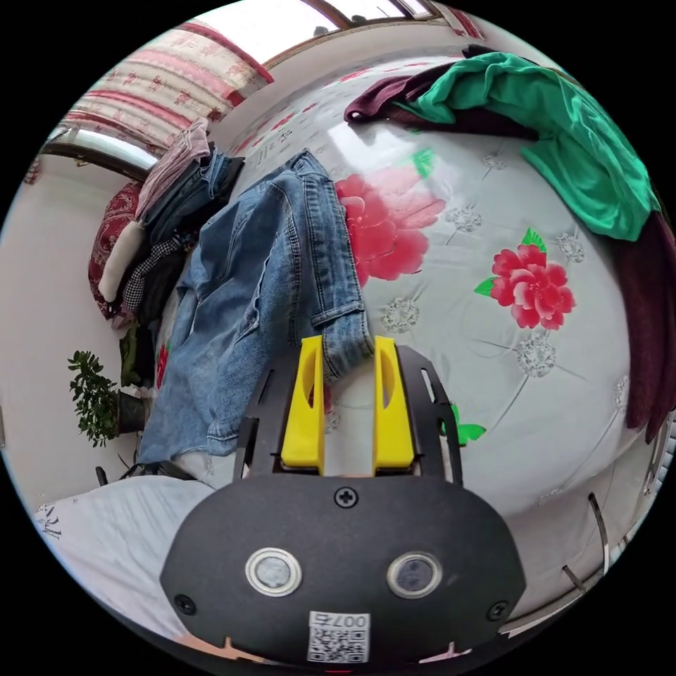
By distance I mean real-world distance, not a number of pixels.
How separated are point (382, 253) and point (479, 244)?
126mm

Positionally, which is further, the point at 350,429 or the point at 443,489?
the point at 350,429

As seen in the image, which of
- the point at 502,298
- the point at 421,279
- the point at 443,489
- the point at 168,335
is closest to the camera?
the point at 443,489

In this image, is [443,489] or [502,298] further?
[502,298]

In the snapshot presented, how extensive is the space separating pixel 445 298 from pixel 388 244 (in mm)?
109

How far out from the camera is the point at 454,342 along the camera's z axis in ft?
0.617

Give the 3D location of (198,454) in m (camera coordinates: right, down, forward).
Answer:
(-0.393, 0.302, 0.418)

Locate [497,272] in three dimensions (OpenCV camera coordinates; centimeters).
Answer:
(17.7, -8.2, 17.1)

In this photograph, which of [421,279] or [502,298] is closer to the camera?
[502,298]

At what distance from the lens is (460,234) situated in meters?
0.197

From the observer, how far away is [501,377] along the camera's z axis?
0.518ft

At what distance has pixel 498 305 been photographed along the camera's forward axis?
0.553 ft

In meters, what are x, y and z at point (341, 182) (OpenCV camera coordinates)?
(0.004, -0.329, 0.318)

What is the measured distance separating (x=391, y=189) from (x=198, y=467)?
31.23 inches

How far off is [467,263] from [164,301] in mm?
1338

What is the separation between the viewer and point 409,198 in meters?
0.238

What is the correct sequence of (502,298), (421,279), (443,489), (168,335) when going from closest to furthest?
(443,489) → (502,298) → (421,279) → (168,335)

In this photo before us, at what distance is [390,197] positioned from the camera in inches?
10.02

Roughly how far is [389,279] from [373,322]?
58 mm

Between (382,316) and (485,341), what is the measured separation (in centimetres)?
12.0

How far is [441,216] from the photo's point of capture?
21.1 centimetres

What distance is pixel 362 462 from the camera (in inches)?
8.45

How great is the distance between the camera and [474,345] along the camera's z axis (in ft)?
0.581
